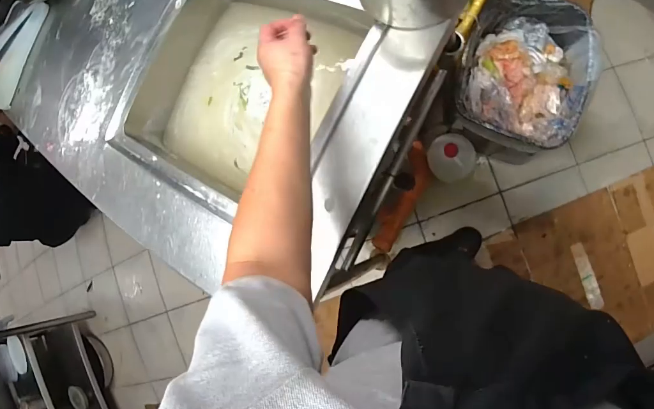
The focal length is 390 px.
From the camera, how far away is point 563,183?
1.163 metres

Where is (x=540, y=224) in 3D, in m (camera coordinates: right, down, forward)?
(0.716, 0.066, 1.187)

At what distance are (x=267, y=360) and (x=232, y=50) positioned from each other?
2.392 ft

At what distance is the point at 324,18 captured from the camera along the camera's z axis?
2.293 ft

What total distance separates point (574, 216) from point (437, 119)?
0.585 meters

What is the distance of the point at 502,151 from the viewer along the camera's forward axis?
1234 millimetres

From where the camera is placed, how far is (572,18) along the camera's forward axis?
76.6cm

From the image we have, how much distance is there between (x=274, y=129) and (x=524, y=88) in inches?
27.81

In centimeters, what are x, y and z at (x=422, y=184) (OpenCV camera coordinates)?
(30.6, -6.5, 124.8)

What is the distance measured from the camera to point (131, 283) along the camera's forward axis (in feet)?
5.924

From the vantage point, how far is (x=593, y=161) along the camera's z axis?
1.145m

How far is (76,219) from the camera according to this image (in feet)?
6.211

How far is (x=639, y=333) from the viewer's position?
1.050 metres

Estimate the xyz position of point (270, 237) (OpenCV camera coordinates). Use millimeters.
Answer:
(-53, 30, 364)

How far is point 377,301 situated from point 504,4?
2.885 ft

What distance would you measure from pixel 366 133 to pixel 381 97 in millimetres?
56

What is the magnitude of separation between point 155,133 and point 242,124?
0.221 m

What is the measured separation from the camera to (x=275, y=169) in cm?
40.2
